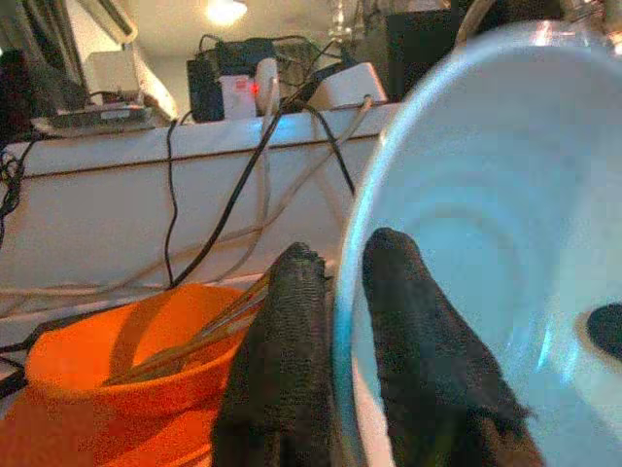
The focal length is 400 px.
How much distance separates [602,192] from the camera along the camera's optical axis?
0.463 feet

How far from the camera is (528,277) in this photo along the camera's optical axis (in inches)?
5.99

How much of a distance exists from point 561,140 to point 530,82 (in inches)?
1.29

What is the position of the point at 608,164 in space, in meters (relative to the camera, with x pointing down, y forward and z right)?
(-0.026, 0.137, 0.105)

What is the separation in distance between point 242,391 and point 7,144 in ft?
1.64

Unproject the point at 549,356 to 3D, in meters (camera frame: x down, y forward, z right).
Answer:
(0.045, 0.148, 0.090)

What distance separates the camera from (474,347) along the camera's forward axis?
64 millimetres

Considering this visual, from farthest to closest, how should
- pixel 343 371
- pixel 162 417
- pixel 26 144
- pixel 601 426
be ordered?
pixel 26 144, pixel 162 417, pixel 601 426, pixel 343 371

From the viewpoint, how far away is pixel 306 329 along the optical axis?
67 mm

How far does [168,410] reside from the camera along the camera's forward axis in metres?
0.30

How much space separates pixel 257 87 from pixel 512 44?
440 millimetres

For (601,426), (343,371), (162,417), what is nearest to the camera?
(343,371)

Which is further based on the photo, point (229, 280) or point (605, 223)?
point (229, 280)

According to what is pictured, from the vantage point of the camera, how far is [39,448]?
283 millimetres

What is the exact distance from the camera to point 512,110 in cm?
12.6

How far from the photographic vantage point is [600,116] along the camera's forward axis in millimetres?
128

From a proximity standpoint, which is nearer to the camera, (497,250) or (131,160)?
(497,250)

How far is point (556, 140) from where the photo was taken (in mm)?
137

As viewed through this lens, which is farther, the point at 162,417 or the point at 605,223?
the point at 162,417

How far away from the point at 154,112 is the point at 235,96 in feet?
0.42

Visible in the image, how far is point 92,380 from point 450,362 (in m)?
0.35

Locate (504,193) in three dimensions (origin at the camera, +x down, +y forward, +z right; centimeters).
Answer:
(-1.7, 14.4, 7.1)

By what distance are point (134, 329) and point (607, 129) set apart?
400 mm
